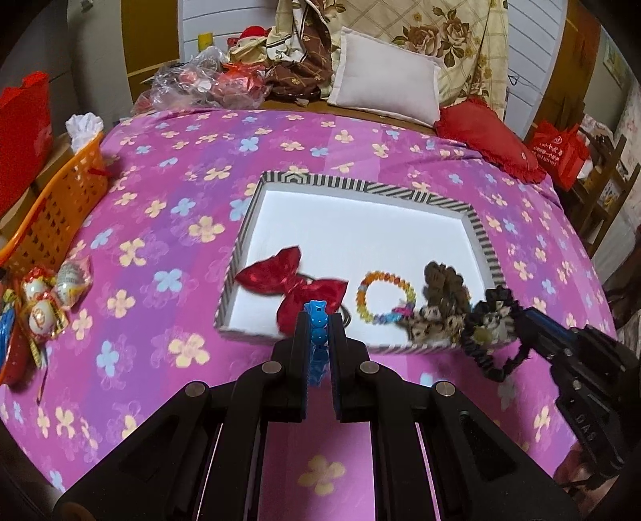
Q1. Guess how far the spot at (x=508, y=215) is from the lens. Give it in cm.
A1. approx. 40.6 centimeters

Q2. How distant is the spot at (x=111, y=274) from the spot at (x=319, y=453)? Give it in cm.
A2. approx. 32.3 centimeters

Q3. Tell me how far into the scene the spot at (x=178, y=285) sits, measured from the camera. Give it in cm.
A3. approx. 25.2 centimeters

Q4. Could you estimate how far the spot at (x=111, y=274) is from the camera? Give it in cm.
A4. approx. 24.4 centimeters

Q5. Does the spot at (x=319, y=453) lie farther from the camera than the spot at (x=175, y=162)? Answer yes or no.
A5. no

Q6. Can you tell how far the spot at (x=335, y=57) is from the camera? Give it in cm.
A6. approx. 67.3 centimeters

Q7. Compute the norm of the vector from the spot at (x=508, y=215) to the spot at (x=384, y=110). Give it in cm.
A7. approx. 53.7 centimeters

